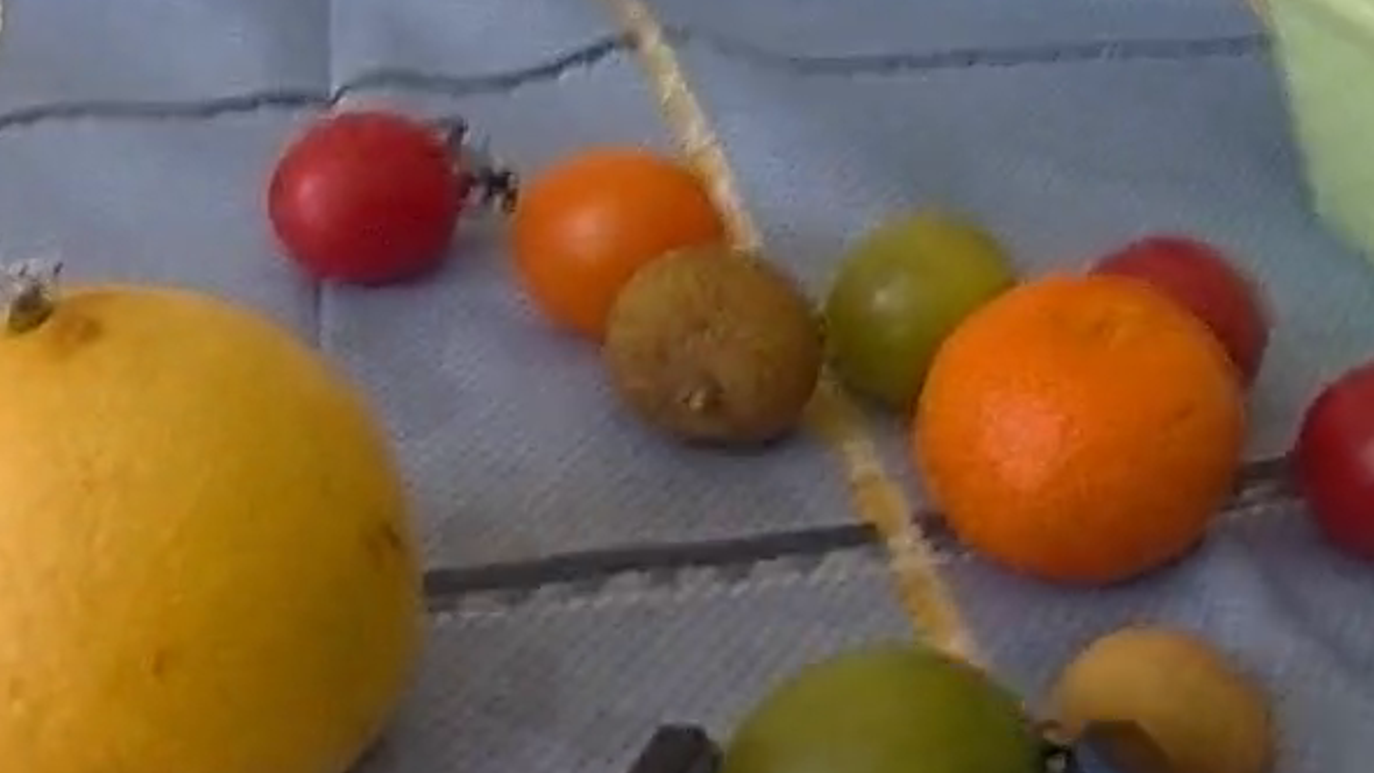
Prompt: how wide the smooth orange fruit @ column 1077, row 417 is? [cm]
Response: 4.2 cm.

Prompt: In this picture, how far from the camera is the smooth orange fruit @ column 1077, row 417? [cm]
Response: 21.4 cm.

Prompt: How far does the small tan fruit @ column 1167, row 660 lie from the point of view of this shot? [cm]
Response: 18.7 cm.

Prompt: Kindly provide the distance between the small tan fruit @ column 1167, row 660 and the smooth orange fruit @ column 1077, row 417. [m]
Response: 0.038 m.

